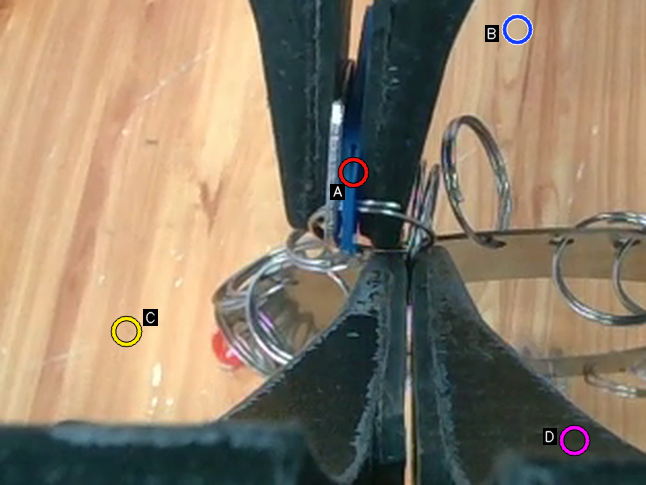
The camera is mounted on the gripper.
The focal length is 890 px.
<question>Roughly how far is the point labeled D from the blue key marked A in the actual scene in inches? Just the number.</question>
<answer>2.2</answer>
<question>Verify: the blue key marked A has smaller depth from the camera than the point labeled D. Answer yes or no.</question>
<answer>no</answer>
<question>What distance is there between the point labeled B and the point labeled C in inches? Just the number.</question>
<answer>8.1</answer>
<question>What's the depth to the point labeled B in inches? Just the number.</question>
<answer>13.7</answer>
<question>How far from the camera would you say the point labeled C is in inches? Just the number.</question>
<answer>15.4</answer>
